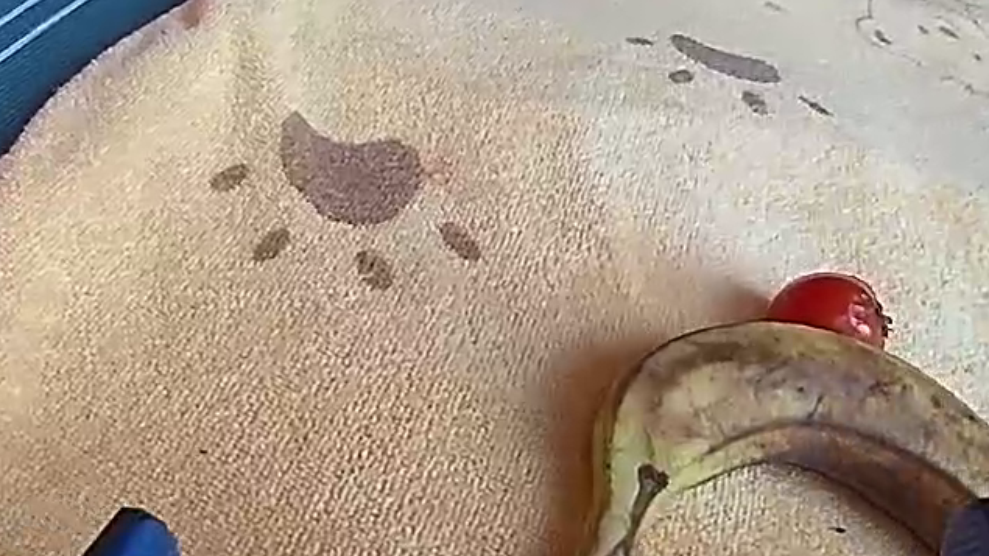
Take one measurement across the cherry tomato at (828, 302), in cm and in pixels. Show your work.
Physical span: about 2.7 cm
Endpoints: (780, 290), (886, 317)
Apparent span = sqrt((886 - 780)^2 + (317 - 290)^2) = 109 px
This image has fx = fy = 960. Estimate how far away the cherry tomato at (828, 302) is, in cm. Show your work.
Distance = focal length * physical span / apparent span = 960 * 2.7 / 109 = 23.8 cm
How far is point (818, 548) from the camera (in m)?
0.195
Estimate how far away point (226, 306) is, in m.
0.201
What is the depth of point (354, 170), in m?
0.250
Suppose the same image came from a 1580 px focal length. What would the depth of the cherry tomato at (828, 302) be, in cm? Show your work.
Distance = focal length * physical span / apparent span = 1580 * 2.7 / 109 = 39.1 cm
